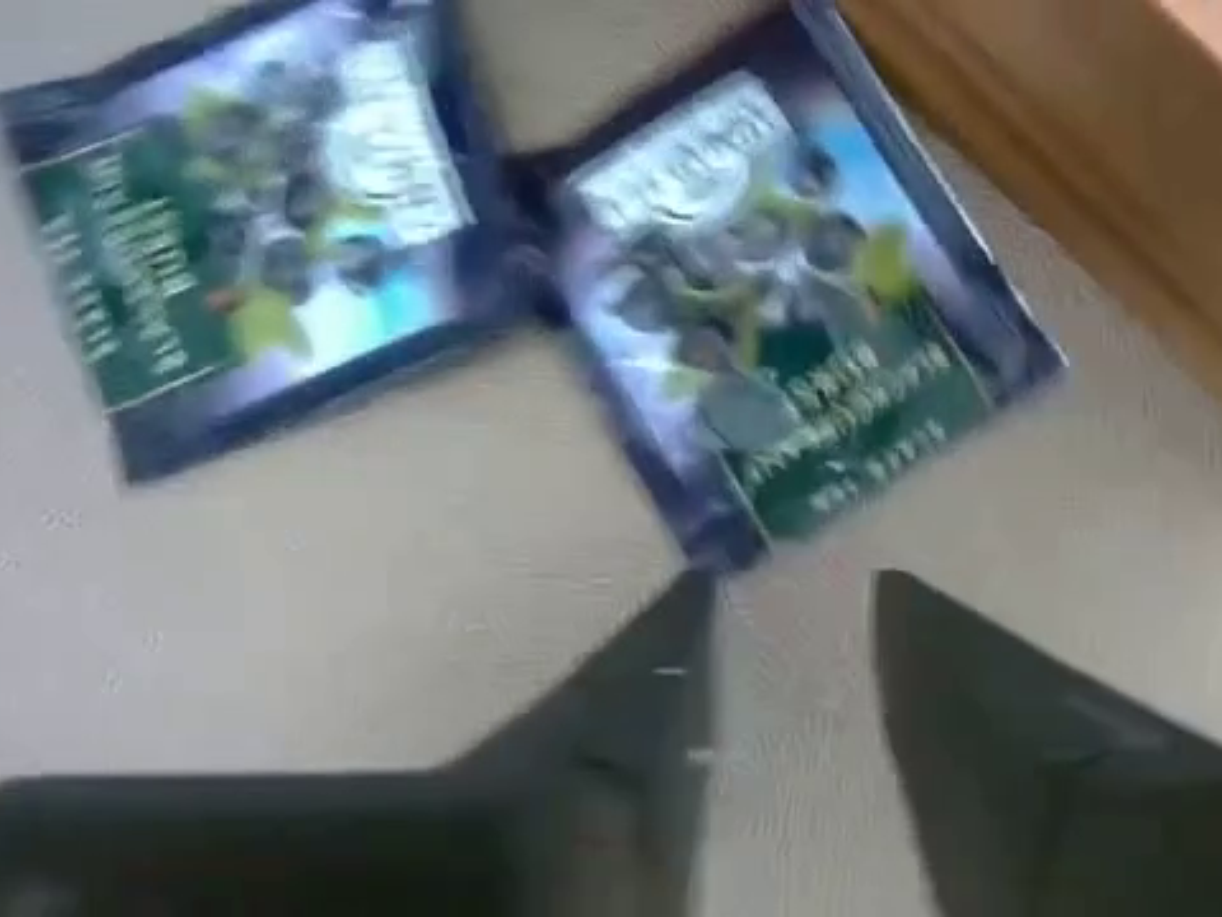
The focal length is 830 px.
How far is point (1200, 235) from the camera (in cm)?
11.1
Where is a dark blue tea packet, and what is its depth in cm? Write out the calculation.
Pixel: (266, 192)
Edges: (59, 293), (492, 135)
Span in the image = √((492 − 59)² + (293 − 135)²) = 461 px
Actual span ≈ 7.3 cm
Depth = focal length × actual span ÷ span in the image = 830 × 7.3 ÷ 461 = 13.1 cm
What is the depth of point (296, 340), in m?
0.130
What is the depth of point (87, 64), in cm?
13.4
